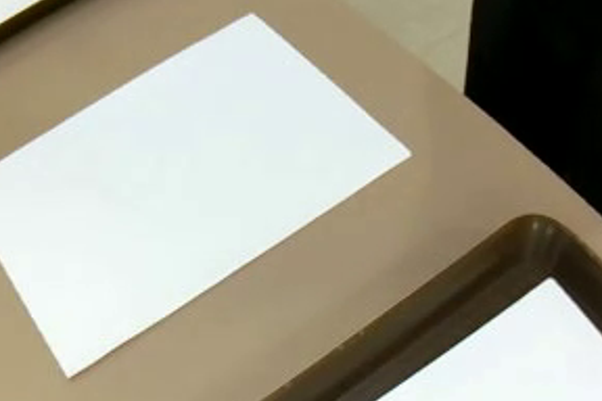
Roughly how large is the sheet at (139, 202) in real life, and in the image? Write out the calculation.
True span ≈ 29.2 cm
Endpoints: (13, 283), (328, 82)
Apparent span = √((328 − 13)² + (283 − 82)²) = 374 px
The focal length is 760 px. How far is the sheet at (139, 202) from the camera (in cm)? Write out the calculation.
Distance from the camera = focal length × true span ÷ apparent span = 760 × 29.2 ÷ 374 = 59.3 cm
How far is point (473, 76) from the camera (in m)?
0.914
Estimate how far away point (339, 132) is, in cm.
56.7
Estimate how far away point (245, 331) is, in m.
0.497
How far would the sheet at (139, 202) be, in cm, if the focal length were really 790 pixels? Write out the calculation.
Distance from the camera = focal length × true span ÷ apparent span = 790 × 29.2 ÷ 374 = 61.7 cm
